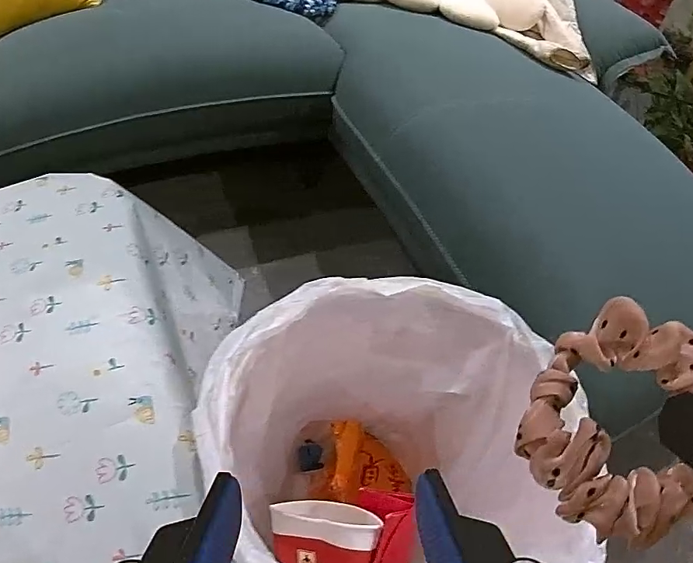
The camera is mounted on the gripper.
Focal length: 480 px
What depth does the camera see the spot at <516, 92> at, in centimetres?
Answer:
78.8 cm
depth check: the spot at <565, 509> beyond the spot at <41, 160>? True or false?
Answer:
False
does the spot at <290, 551> exceed 48 cm in distance from the camera
True or false?
Answer:
False
How much more depth does the spot at <49, 15> have than the spot at <484, 359>, in centimetres?
Answer:
42.5 cm
So how far away from us is the spot at <64, 62> in this picture, in centimetres?
Answer:
66.1 cm
